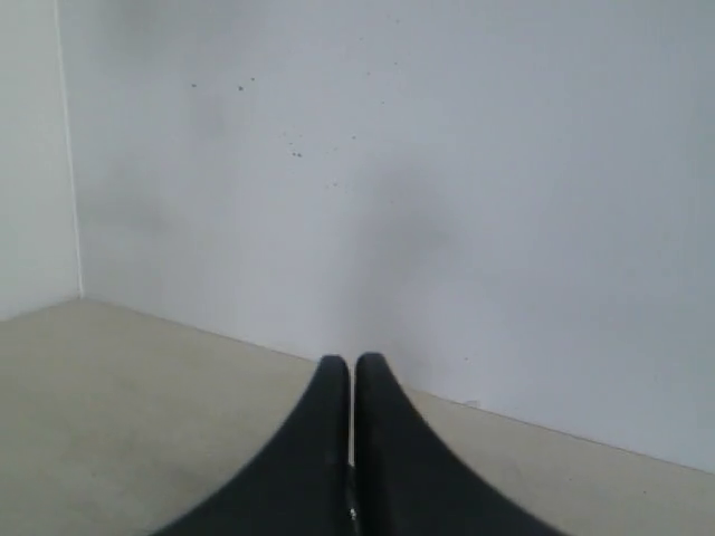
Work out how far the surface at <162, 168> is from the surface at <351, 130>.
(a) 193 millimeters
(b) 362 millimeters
(b)
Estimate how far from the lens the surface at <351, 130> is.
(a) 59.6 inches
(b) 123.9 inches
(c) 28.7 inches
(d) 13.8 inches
(c)
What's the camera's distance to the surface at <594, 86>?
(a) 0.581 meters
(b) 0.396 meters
(a)
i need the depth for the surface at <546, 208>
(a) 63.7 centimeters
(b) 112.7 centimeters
(a)
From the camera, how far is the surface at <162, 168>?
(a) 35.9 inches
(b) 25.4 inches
(a)
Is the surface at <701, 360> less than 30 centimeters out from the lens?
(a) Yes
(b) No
(b)
